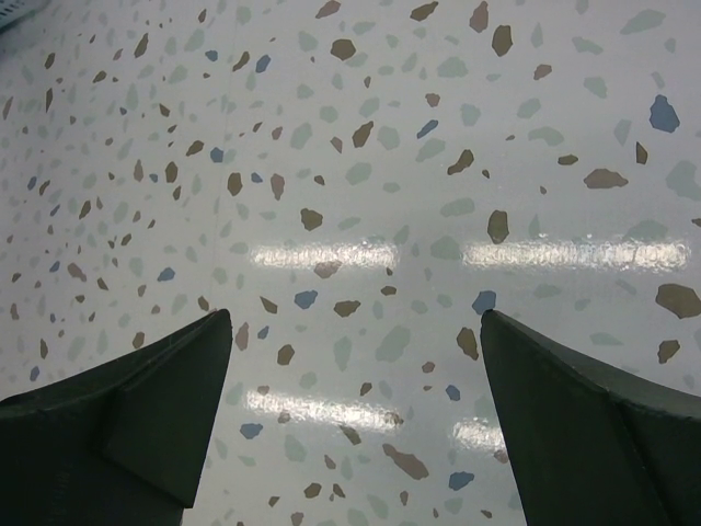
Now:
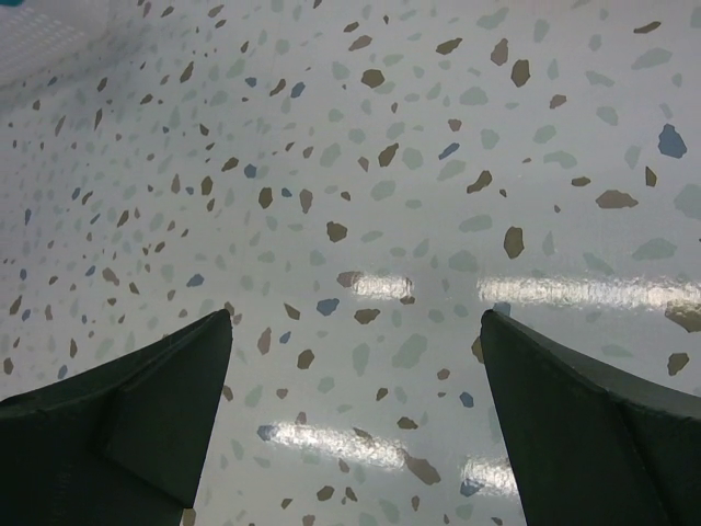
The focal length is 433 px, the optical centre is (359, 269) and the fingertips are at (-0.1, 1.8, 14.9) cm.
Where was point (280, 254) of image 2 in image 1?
[254, 245]
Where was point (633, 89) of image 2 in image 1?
[623, 56]
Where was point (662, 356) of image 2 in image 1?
[652, 344]
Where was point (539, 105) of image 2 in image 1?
[522, 76]
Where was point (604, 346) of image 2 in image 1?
[592, 335]
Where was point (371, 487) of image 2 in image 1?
[359, 483]
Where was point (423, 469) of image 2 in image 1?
[410, 464]
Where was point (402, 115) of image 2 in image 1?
[376, 90]
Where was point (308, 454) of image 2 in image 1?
[293, 451]
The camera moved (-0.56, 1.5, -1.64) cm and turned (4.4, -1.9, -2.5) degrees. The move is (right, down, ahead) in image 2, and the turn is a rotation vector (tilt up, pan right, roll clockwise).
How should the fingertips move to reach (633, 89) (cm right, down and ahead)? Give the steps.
Same point in image 1: (623, 56)
Lens distortion: small
With the camera's turn undone = (623, 56) rotated by (-4.4, 1.9, 2.5) degrees = (642, 104)
Shift in y = 104 - 89 = 15 px
Pixels from centre = 104 - 269 = -165 px
Depth = (focal length * move down - pixels from centre * move ahead) / shift = (433 * 1.5 - (-165) * (-1.64)) / 15 = (649.5 - 270.6) / 15 = 378.9 / 15 = 25.3 cm
Right of the camera ~ 16.3 cm
Down from the camera ~ -10.7 cm
From the fingertips = (right, down, depth) - fingertips = (16.3, -10.7, 25.3) - (-0.1, 1.8, 14.9) = (16.4, -12.5, 10.4) cm
Between the fingers? no
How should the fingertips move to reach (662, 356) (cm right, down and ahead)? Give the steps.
Same point in image 1: (652, 344)
Lens distortion: small
With the camera's turn undone = (652, 344) rotated by (-4.4, 1.9, 2.5) degrees = (674, 395)
Shift in y = 395 - 356 = 39 px
Pixels from centre = 395 - 269 = 126 px
Depth = (focal length * move down - pixels from centre * move ahead) / shift = (433 * 1.5 - 126 * (-1.64)) / 39 = (649.5 - (-206.64)) / 39 = 856.14 / 39 = 22.0 cm
Right of the camera ~ 15.6 cm
Down from the camera ~ 4.5 cm
From the fingertips = (right, down, depth) - fingertips = (15.6, 4.5, 22.0) - (-0.1, 1.8, 14.9) = (15.7, 2.7, 7.1) cm
Between the fingers? no
